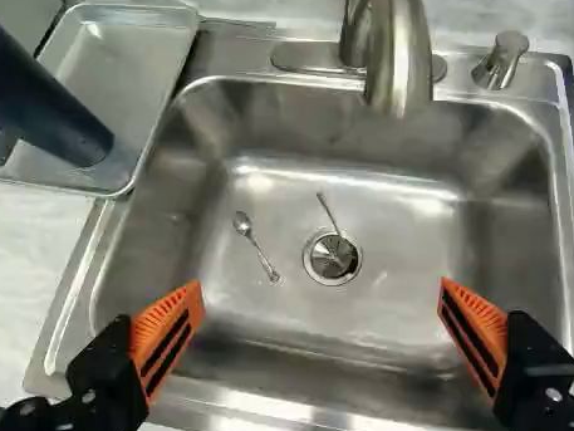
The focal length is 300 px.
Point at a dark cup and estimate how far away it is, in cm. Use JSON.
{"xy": [3, 81], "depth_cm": 27.4}
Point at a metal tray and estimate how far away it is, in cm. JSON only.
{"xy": [118, 55], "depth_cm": 48.1}
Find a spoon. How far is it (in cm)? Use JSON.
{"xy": [240, 221], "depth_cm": 55.7}
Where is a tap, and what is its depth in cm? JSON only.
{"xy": [386, 29], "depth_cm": 21.1}
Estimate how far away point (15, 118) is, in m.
0.31
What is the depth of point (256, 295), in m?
0.52
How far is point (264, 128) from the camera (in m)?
0.55
